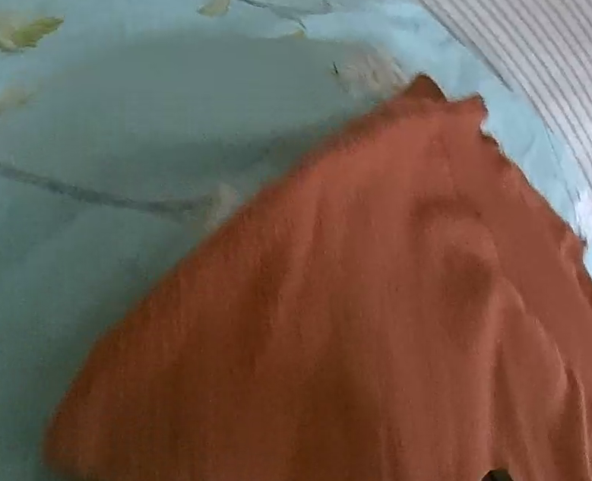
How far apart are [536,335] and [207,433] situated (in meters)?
0.179

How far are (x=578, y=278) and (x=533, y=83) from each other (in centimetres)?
19.6

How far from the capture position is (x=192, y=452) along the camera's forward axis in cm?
9.4

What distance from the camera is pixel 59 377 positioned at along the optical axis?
0.308ft

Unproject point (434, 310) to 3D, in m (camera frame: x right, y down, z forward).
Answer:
(0.052, 0.026, 0.170)

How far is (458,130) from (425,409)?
172 mm

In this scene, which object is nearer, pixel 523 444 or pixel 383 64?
pixel 523 444

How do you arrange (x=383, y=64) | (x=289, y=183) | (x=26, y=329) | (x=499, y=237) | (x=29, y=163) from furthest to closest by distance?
(x=383, y=64), (x=499, y=237), (x=289, y=183), (x=29, y=163), (x=26, y=329)

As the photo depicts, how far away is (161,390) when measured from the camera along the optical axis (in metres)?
0.099

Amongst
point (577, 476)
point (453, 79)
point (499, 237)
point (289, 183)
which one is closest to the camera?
point (289, 183)

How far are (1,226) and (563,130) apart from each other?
43.8cm

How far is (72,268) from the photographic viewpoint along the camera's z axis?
0.111 m

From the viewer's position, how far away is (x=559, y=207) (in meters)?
0.346

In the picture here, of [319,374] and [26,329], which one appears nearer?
[26,329]

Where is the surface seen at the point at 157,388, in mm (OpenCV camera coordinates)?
(-32, 32, 98)

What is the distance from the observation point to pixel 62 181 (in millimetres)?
122

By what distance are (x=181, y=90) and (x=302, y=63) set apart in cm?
7.9

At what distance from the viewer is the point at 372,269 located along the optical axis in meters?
0.162

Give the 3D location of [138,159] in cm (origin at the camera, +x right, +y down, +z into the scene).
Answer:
(-5.0, -2.7, 14.3)

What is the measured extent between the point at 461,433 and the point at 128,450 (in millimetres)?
114

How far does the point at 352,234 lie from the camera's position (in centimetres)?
16.5

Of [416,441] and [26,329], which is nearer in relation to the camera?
[26,329]

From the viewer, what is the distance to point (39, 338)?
9.6 cm
